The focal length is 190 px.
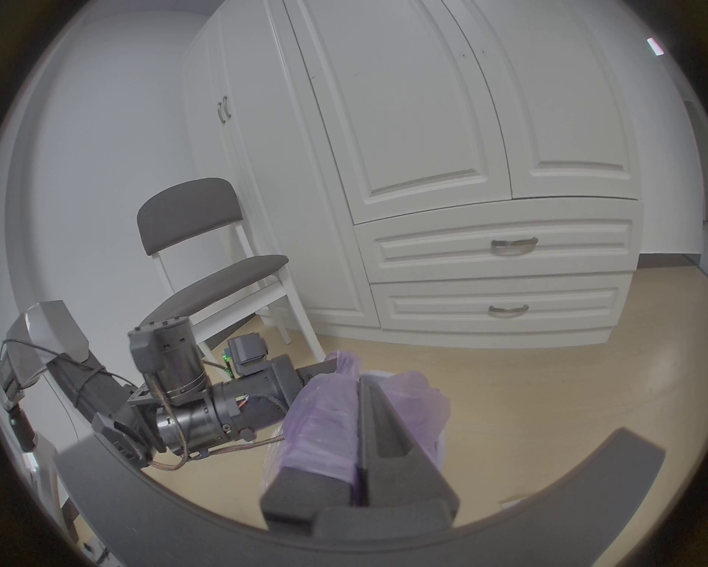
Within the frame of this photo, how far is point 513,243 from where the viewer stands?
13.47 inches

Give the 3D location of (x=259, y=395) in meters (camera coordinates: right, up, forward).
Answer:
(-0.084, -0.099, 0.144)

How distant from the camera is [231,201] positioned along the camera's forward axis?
61.6cm

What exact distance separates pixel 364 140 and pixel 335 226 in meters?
0.248

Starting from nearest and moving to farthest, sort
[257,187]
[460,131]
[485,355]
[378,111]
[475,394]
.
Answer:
[460,131] → [378,111] → [475,394] → [485,355] → [257,187]

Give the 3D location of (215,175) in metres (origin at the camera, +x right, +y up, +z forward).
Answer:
(-0.628, 0.494, 0.679)

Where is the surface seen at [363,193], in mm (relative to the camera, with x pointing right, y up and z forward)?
(25, 234, 467)

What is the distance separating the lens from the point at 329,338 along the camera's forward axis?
0.824 metres

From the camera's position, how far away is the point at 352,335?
76.5 cm

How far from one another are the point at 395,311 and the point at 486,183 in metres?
0.435

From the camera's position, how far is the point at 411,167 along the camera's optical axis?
1.269 feet

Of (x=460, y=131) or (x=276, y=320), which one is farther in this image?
(x=276, y=320)

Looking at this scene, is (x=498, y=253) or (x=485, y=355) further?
(x=485, y=355)

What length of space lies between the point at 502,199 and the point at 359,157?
0.349 metres

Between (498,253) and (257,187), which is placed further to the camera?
(257,187)

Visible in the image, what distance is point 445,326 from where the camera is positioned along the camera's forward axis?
1.781 ft

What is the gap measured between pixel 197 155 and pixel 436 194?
1.119 metres

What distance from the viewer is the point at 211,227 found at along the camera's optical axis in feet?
1.941

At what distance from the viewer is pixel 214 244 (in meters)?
0.922

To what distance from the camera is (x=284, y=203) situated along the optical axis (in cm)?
59.2

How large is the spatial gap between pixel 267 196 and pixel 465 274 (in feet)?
2.211

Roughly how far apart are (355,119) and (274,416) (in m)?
0.576

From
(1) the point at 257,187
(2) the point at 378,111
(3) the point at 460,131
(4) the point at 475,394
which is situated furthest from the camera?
(1) the point at 257,187
